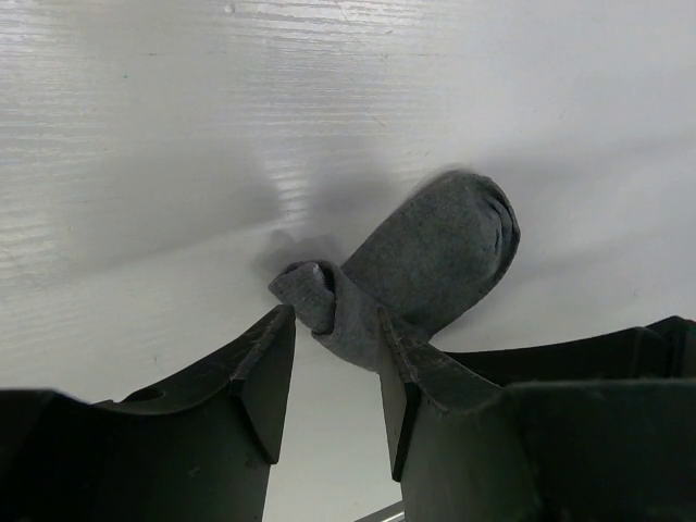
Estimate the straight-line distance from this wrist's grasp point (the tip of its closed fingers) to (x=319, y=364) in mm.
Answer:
93

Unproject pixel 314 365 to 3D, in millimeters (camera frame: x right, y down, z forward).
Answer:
(-20, 54, 233)

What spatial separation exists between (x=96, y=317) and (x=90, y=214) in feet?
0.143

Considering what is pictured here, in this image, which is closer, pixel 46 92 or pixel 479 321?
pixel 46 92

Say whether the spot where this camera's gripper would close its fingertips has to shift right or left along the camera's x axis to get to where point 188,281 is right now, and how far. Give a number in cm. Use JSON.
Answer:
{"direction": "left", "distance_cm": 6.3}

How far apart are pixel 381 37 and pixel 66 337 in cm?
17.5

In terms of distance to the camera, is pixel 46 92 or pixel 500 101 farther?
pixel 500 101

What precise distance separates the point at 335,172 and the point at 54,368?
14.2 cm

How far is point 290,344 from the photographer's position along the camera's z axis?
14.5cm

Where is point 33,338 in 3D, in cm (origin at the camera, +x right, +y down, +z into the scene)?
(-12.4, 2.8, 16.4)

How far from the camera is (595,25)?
0.696 feet

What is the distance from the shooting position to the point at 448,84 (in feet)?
0.629

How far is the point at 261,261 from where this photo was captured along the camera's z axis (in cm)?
19.1

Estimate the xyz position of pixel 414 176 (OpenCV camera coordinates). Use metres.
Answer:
(0.031, -0.044, 0.206)

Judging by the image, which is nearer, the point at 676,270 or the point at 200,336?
the point at 200,336

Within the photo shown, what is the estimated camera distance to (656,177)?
289 mm

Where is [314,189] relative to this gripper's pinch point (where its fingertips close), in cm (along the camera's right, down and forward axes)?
(-1.0, -5.0, 3.8)

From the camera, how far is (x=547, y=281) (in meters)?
0.288

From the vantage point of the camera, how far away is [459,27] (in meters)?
0.182

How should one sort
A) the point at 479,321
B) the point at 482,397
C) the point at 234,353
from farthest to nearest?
the point at 479,321 → the point at 234,353 → the point at 482,397

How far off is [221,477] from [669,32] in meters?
0.307

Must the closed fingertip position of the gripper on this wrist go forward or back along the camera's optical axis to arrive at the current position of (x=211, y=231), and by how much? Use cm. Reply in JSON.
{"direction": "forward", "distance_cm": 2.6}

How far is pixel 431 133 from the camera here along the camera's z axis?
200mm

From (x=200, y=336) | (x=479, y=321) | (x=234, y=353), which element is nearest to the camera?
(x=234, y=353)

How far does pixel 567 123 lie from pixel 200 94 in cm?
19.2

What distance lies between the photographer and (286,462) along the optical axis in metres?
0.257

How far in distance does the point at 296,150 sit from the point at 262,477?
0.406 ft
